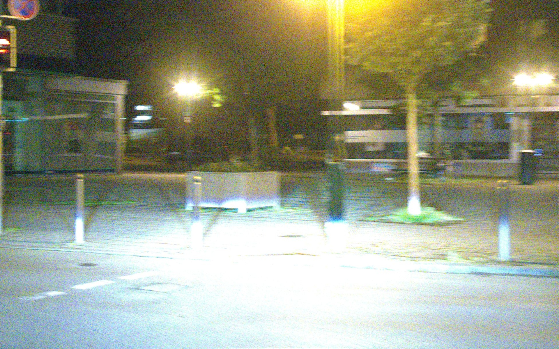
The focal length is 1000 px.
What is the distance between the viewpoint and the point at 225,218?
1648 cm

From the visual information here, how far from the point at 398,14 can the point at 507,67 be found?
23.4 metres

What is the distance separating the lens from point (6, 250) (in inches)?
493

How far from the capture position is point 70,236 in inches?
543

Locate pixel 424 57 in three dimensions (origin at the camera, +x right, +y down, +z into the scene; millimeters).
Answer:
(2335, -1802, 15863)

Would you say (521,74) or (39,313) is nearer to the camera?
(39,313)

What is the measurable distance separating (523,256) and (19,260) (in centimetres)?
596

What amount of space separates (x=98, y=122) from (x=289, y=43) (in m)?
7.92

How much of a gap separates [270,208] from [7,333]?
1137 cm

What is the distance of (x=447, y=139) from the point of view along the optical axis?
40.7 m

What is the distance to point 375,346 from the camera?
734 cm

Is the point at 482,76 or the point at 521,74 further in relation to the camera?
the point at 521,74

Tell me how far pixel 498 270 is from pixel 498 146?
34189 mm

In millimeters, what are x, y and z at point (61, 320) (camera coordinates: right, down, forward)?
(-1771, 1215, 8164)

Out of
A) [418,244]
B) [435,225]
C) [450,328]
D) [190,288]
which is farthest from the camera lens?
[435,225]

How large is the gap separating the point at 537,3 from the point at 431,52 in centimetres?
1587

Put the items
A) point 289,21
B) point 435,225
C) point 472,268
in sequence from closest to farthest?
point 472,268
point 435,225
point 289,21

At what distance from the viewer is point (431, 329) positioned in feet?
26.3

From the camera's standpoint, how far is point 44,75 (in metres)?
33.2

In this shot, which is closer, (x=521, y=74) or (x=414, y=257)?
(x=414, y=257)

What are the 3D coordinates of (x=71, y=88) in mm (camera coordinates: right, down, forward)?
(-6958, -2763, 33678)

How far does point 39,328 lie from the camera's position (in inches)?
308

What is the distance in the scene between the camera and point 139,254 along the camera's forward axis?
1208cm
